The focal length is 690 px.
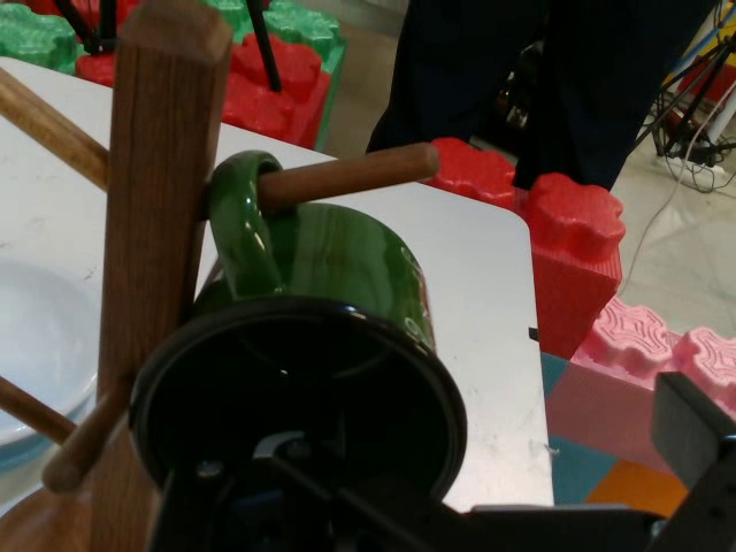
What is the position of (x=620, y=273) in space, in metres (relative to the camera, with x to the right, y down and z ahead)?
(0.329, -0.004, 0.913)

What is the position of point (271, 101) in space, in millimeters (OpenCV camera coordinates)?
(-131, -238, 949)

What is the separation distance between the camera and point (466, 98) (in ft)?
3.140

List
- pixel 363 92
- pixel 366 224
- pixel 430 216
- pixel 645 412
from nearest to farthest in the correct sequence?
pixel 366 224, pixel 430 216, pixel 645 412, pixel 363 92

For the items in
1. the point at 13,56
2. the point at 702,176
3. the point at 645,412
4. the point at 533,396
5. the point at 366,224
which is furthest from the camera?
the point at 702,176

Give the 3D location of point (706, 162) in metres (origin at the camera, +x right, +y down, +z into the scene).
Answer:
(1.266, -0.425, 2.629)

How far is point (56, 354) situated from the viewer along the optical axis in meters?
0.441

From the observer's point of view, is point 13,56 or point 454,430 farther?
point 13,56

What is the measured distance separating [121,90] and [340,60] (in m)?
1.146

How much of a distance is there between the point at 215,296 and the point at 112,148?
48mm

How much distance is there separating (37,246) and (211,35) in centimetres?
43.5

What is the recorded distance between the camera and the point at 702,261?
209.4 cm

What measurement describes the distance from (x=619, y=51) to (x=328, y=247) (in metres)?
0.796

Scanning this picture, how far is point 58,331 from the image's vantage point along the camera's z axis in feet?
1.460

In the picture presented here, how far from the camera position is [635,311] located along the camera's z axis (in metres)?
1.071

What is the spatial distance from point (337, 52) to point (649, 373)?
0.733 meters

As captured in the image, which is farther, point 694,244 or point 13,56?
point 694,244

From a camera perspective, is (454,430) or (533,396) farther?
(533,396)

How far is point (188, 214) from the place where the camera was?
182 millimetres

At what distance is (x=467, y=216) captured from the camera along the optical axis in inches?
28.83

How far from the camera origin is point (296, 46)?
1.097m

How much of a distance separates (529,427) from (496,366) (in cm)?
6.0

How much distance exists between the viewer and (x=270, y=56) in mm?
946
